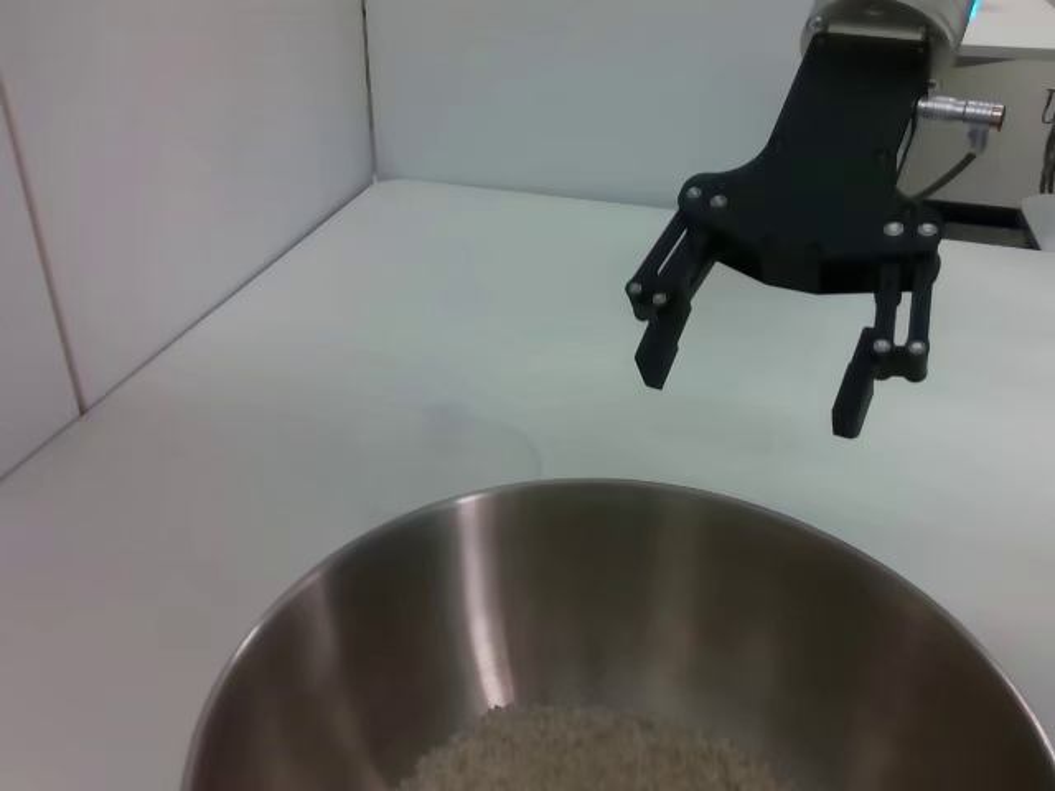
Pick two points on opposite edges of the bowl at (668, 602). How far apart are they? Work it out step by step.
Physical size ≈ 20.8 cm
Edge pixels: (249, 636), (970, 636)
Apparent size = 970 - 249 = 721 px
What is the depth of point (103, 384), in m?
0.560
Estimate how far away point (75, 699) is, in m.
0.383
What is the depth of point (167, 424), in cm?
54.2
